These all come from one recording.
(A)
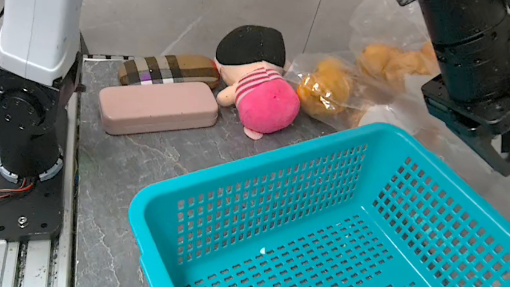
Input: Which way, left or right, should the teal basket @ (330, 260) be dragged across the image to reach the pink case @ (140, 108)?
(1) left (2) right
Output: (1) left
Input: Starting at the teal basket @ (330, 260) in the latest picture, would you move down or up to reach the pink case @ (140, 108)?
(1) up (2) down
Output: (1) up
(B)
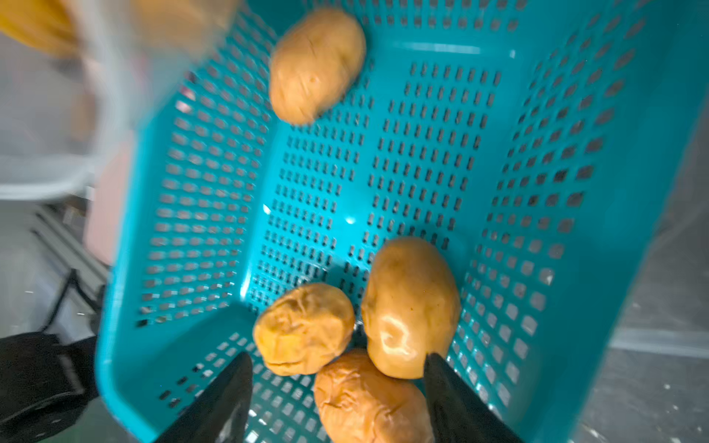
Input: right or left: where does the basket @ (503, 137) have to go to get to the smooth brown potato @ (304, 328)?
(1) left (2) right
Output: (1) left
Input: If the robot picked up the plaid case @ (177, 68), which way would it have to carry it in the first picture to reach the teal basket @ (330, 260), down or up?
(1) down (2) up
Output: (1) down
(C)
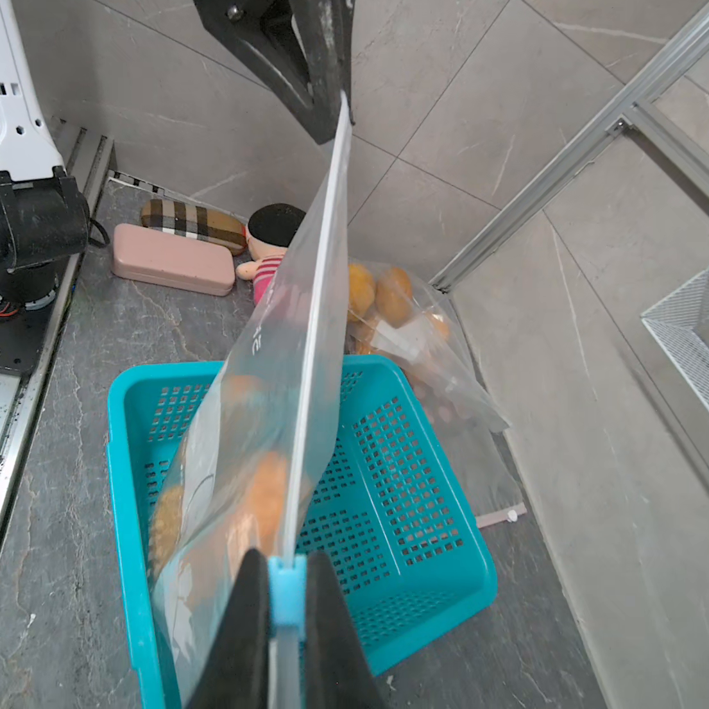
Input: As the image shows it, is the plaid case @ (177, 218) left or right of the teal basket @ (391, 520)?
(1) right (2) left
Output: (2) left
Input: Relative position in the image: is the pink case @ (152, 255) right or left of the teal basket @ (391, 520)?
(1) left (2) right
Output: (1) left
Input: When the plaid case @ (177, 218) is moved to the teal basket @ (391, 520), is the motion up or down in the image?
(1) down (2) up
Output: (1) down
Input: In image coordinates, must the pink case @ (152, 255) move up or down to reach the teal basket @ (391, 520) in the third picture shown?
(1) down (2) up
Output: (1) down
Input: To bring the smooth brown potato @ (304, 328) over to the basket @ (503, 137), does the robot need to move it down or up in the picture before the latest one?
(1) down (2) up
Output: (2) up
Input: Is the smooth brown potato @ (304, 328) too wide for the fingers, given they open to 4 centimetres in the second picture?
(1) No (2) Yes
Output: (2) Yes
